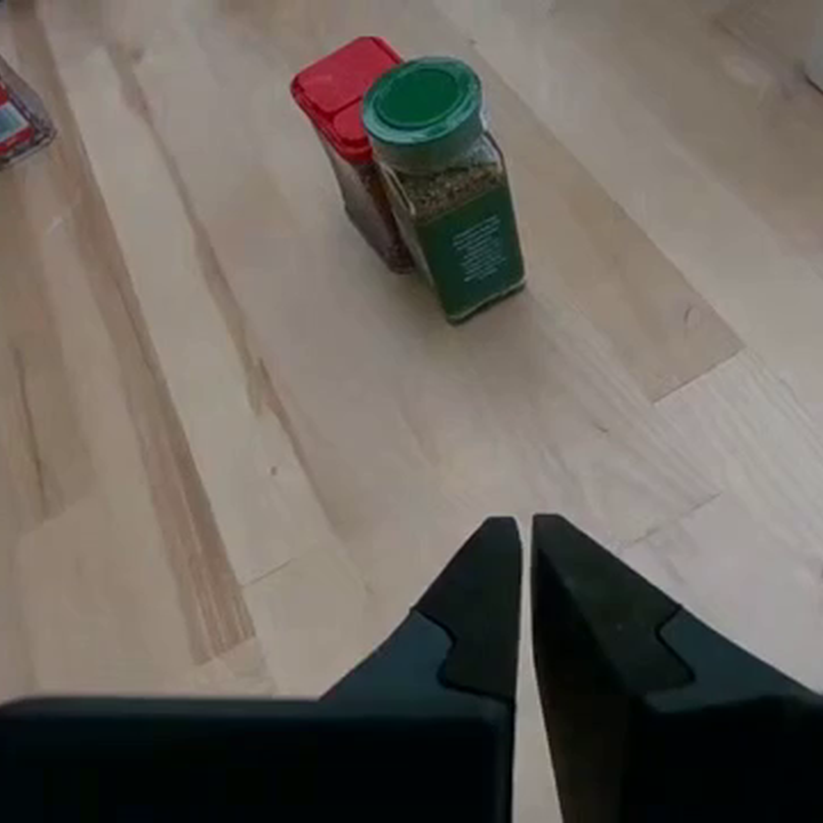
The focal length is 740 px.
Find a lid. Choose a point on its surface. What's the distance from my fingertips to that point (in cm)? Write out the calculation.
Where the fingertips would meet: at (521, 541), depth: about 10.9 cm
Lid: at (424, 101), depth: about 26.3 cm
Forward = object depth - fingertip depth = 26.3 - 10.9 = 15.4 cm
Right of the fingertips: about -2.0 cm
Down from the fingertips: about -13.0 cm
Total distance = sqrt(forward^2 + right^2 + down^2) = sqrt(15.4^2 + (-2.0)^2 + (-13.0)^2) = 20.3 cm
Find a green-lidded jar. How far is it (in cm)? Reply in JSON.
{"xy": [437, 156], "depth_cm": 26.1}
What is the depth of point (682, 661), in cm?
6.3
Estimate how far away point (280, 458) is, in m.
0.33
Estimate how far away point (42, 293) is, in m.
0.41
